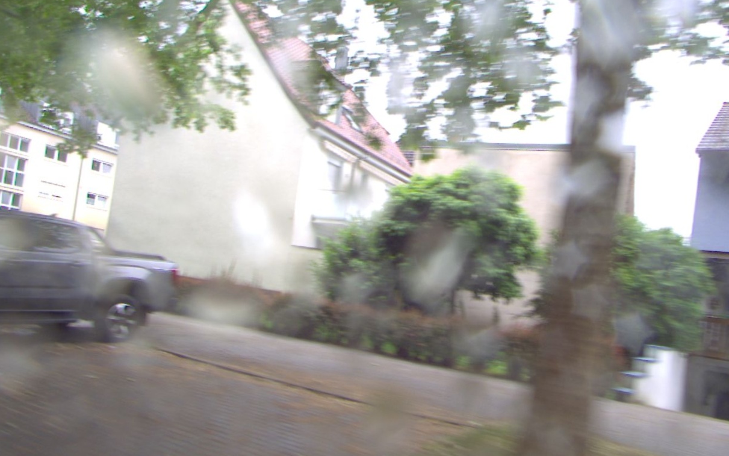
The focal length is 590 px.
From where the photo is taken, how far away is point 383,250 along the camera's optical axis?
48.3 feet

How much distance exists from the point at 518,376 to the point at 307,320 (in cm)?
493

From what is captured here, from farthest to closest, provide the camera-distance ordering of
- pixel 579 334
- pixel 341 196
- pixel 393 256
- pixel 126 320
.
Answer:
pixel 341 196
pixel 393 256
pixel 126 320
pixel 579 334

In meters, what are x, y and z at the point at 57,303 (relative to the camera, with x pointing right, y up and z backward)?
(-4.44, -1.07, -8.98)

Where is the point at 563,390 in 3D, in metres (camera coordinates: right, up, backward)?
(1.28, -0.99, -3.64)

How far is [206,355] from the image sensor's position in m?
9.60

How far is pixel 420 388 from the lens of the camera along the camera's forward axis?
8.45 metres

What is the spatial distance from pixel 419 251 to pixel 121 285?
6903mm

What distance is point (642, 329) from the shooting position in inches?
512

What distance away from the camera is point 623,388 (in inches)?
389

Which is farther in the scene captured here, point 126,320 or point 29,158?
point 29,158

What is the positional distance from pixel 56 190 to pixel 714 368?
157 feet

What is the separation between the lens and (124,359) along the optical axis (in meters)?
8.61

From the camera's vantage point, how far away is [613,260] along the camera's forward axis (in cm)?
379

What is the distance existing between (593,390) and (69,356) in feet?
23.7

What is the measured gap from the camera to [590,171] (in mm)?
3764

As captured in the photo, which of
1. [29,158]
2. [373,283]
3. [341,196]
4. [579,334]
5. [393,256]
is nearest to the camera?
[579,334]

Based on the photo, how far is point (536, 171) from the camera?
18199 mm

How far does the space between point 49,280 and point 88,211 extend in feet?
151

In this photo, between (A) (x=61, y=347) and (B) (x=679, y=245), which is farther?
(B) (x=679, y=245)

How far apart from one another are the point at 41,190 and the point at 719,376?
47.6m

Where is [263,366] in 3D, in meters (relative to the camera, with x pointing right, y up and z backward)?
(-1.52, -2.02, -9.02)

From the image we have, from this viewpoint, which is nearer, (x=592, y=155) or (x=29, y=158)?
(x=592, y=155)
